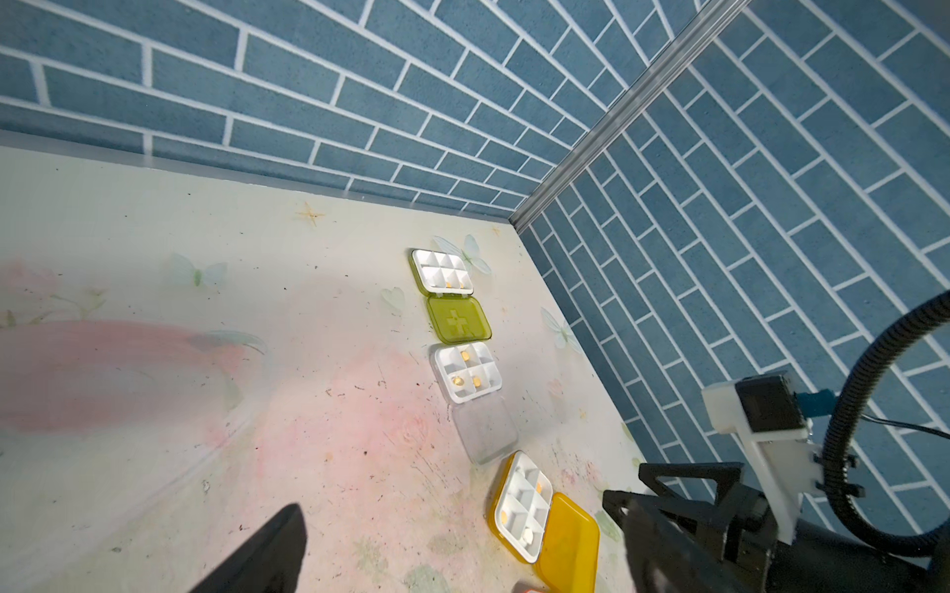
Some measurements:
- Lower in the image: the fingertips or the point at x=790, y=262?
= the fingertips
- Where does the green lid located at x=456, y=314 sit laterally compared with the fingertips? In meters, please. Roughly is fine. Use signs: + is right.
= -0.01
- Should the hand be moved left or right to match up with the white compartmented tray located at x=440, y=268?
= left
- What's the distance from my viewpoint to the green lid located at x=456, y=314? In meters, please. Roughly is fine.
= 0.47
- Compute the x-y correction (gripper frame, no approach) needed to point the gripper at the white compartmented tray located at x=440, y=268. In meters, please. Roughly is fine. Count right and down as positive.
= [-0.03, 0.07]
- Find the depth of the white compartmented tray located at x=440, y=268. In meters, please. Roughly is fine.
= 0.47
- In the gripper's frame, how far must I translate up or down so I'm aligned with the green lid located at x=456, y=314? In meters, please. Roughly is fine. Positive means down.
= 0.12
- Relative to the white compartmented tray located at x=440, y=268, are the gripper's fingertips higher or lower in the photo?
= lower
